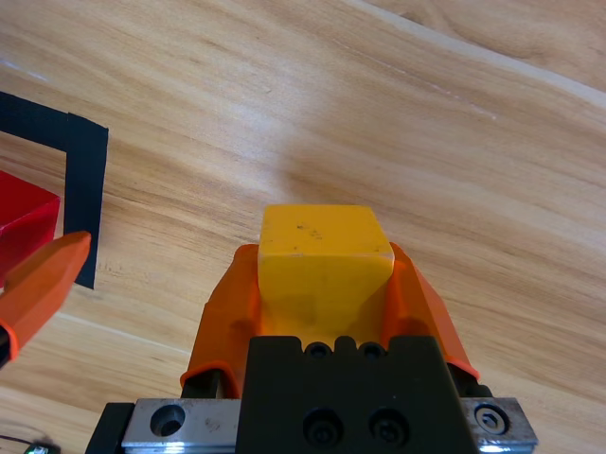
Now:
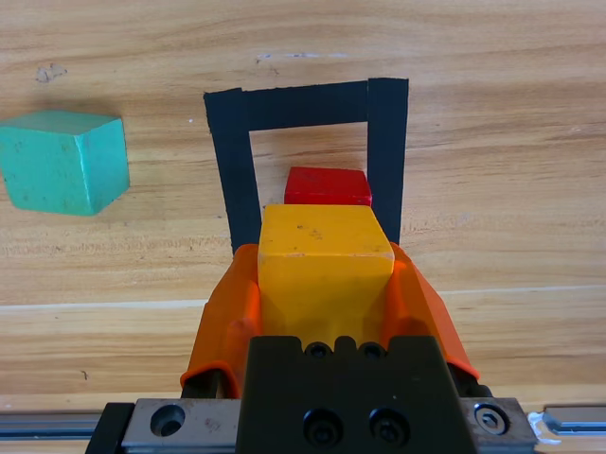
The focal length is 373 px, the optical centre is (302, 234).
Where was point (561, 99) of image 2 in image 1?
[249, 205]
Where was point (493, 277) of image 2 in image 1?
[184, 340]
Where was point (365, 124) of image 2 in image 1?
[64, 154]
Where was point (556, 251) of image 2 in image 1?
hidden
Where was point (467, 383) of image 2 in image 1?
on the gripper
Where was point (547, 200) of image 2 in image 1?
hidden
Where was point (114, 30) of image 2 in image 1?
out of view
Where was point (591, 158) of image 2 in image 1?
hidden
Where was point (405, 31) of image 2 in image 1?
[107, 84]
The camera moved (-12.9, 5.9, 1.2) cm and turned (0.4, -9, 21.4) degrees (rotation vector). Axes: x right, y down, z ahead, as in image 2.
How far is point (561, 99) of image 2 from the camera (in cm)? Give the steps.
In image 1: (249, 205)
Lens distortion: small
With the camera's turn undone = (249, 205) rotated by (-0.4, 9, -21.4) degrees = (300, 218)
Parallax in x = 300 - 561 = -261 px
Pixels from centre = 300 - 302 = -2 px
Depth = (focal length * move right - pixels from centre * move ahead) / parallax = (373 * (-12.9) - (-2) * 1.2) / (-261) = (-4811.7 - (-2.4)) / (-261) = -4809.3 / (-261) = 18.4 cm
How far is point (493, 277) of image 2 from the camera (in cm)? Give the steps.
In image 1: (184, 340)
Lens distortion: small
With the camera's turn undone = (184, 340) rotated by (-0.4, 9, -21.4) degrees = (290, 364)
Parallax in x = 290 - 493 = -203 px
Pixels from centre = 290 - 302 = -12 px
Depth = (focal length * move right - pixels from centre * move ahead) / parallax = (373 * (-12.9) - (-12) * 1.2) / (-203) = (-4811.7 - (-14.4)) / (-203) = -4797.3 / (-203) = 23.6 cm
